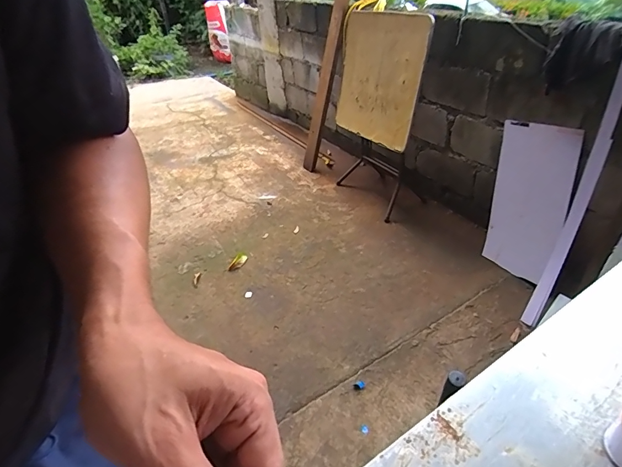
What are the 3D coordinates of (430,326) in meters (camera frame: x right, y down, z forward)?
(0.455, 0.343, 1.435)

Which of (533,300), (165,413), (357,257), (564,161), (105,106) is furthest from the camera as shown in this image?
(357,257)

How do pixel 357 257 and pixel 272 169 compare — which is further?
pixel 272 169

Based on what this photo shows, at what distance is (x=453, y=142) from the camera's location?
1949 millimetres

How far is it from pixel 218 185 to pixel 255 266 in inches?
38.86

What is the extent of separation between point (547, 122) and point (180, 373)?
164.4 centimetres

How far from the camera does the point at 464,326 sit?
1.463m

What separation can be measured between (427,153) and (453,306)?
107.3 cm

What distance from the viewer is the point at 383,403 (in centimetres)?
124.4

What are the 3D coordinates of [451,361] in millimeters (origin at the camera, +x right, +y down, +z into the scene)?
(521, 462, 1402)

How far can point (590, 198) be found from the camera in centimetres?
138.4

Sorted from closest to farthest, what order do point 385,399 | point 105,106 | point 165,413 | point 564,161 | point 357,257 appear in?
point 165,413 → point 105,106 → point 385,399 → point 564,161 → point 357,257

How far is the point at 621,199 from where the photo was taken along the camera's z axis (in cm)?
128.9

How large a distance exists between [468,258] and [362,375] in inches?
35.16

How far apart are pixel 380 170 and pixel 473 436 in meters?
2.306

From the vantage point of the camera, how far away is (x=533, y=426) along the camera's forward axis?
383 millimetres

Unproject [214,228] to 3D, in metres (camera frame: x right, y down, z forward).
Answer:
(-0.534, -0.041, 2.218)

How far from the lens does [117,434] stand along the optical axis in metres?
0.189

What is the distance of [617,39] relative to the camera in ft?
3.515

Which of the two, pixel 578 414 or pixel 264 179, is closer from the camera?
pixel 578 414

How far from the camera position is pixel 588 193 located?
1.381 m

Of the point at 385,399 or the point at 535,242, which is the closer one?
the point at 385,399

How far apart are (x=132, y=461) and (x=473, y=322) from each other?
149.1 centimetres
